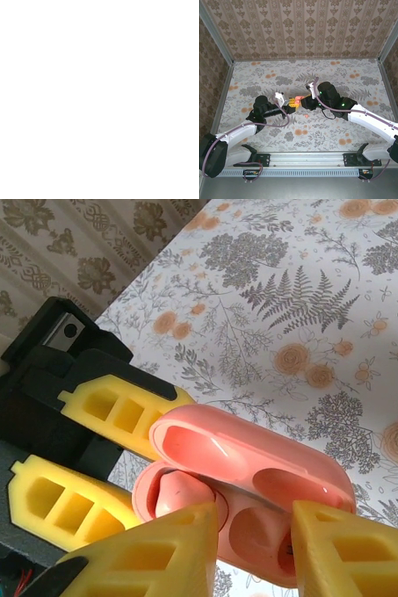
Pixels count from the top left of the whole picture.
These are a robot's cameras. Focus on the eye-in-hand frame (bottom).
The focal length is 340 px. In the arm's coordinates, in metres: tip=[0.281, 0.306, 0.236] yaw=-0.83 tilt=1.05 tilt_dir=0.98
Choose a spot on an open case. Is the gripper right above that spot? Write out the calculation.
Open case: pixel (234, 456)
Where the gripper would land: (265, 521)
Gap right in the picture ≈ -0.001 m
Gap up in the picture ≈ 0.013 m
Picture right, in the arm's axes = (cos(yaw), sin(yaw)) = (cos(-0.83), sin(-0.83)) = (0.675, -0.738)
Picture up, in the arm's axes = (-sin(yaw), cos(yaw)) = (0.738, 0.675)
Move = gap right × picture right + gap up × picture up = -0.001 × (0.675, -0.738) + 0.013 × (0.738, 0.675) = (0.009, 0.010) m
Target = tip + move = (0.281, 0.306) + (0.009, 0.010) = (0.290, 0.316) m
Length of the move = √(0.009² + 0.010²) = 0.013 m
Lined up (within 0.02 m)? 0.013 < 0.02, so yes
